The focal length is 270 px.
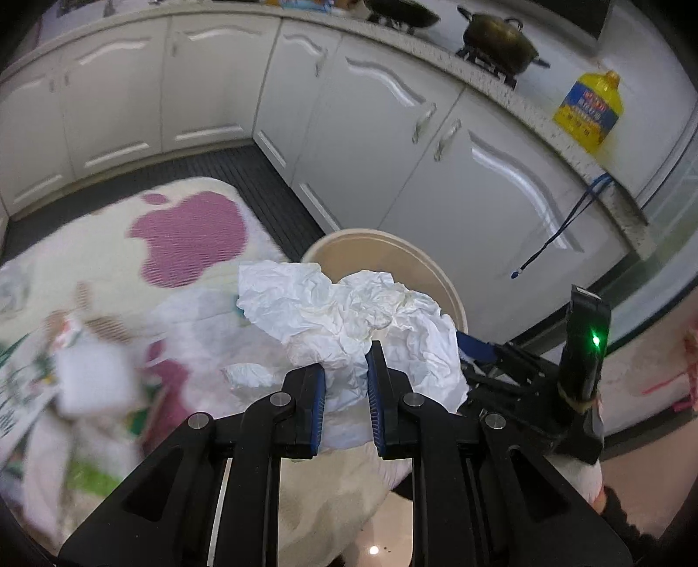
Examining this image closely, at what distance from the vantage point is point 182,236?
0.231 metres

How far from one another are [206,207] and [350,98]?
60.7 centimetres

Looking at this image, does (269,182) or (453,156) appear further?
(269,182)

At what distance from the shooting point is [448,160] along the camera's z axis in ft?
1.651

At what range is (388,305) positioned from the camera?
0.139 metres

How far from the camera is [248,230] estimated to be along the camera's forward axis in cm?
26.3

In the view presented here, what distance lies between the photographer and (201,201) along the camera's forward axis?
0.260 meters

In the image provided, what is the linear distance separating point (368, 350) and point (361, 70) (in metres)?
0.761

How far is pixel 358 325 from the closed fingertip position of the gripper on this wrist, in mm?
20

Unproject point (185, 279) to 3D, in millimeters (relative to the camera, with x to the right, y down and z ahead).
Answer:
(-143, -5, 209)

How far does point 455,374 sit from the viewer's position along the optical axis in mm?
118

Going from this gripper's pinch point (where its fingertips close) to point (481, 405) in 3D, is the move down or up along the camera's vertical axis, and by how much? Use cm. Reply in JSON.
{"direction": "down", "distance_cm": 4.2}

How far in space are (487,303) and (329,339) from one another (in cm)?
54.6

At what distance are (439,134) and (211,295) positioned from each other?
0.540 m

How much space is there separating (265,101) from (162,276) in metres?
1.150

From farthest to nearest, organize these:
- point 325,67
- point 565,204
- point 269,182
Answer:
point 269,182
point 325,67
point 565,204

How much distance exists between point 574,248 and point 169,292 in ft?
1.952

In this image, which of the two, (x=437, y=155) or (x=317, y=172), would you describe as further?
(x=317, y=172)

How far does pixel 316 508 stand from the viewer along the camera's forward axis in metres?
0.145

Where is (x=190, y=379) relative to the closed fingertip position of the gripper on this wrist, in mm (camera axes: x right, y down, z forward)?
(-116, 35, 38)

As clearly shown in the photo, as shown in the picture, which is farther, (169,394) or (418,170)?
(418,170)

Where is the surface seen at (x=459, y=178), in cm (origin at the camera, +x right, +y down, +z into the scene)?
(24.0, -22.7, 50.0)

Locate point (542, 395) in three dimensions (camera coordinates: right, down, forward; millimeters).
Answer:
(145, 81, 146)

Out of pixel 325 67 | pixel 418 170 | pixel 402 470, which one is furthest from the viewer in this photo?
pixel 325 67

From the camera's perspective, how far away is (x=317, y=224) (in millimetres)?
1015

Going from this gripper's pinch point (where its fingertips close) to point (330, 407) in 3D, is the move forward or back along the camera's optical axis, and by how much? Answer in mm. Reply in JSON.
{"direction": "back", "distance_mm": 24}

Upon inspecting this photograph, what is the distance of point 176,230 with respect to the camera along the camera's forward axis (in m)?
0.232
